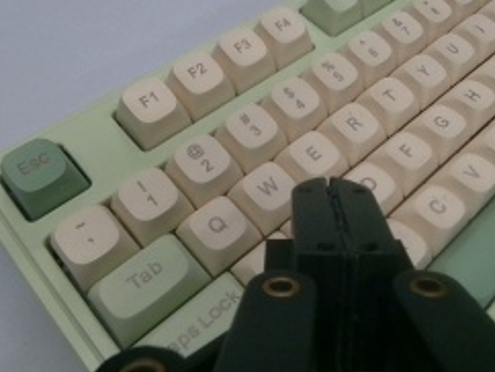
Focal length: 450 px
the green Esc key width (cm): 1.9
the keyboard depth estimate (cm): 16.5
